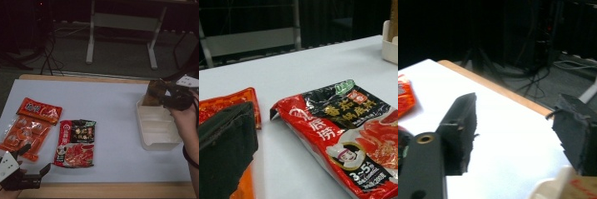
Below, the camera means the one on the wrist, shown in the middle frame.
depth reading for the point at (370, 80) (cm) = 41.1
the point at (301, 170) distance from lens (cm) = 22.9
proximity winner the point at (279, 35) vs the point at (356, 22) = point at (356, 22)
depth gap the point at (256, 23) vs the point at (292, 122) (cm) = 181.4
the point at (327, 114) depth (from camera) (cm) = 29.6
the point at (292, 122) / the point at (279, 35) distance (cm) = 175.8
